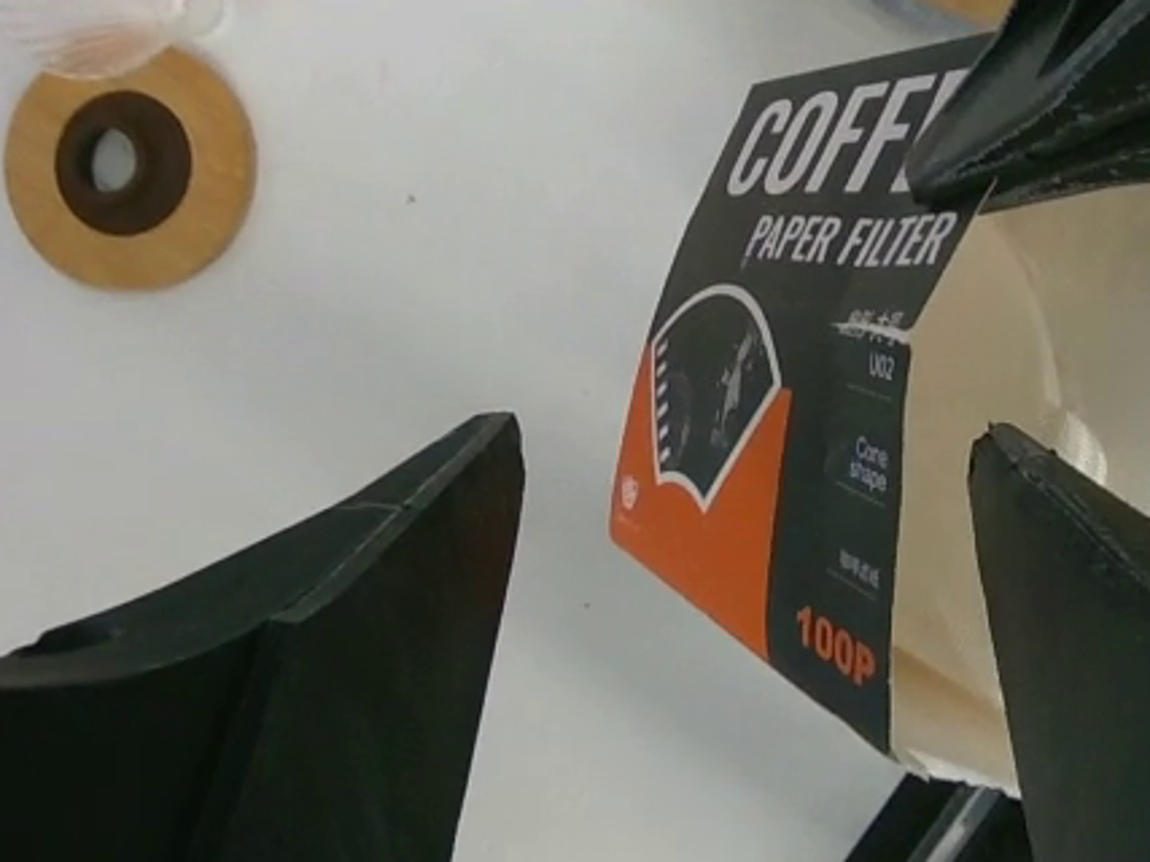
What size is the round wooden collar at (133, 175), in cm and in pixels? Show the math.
Physical size ~ 12.4 cm
Edge pixels: (8, 200), (254, 152)
Size in the image = sqrt((254 - 8)**2 + (200 - 152)**2) = 251 px
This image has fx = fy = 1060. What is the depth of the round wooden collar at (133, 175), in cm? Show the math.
Distance = focal length * physical size / size in the image = 1060 * 12.4 / 251 = 52.4 cm
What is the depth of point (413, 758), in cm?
10.4
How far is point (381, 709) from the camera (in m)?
0.09
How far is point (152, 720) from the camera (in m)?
0.06
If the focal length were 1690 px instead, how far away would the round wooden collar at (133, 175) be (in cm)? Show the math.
Distance = focal length * physical size / size in the image = 1690 * 12.4 / 251 = 83.5 cm
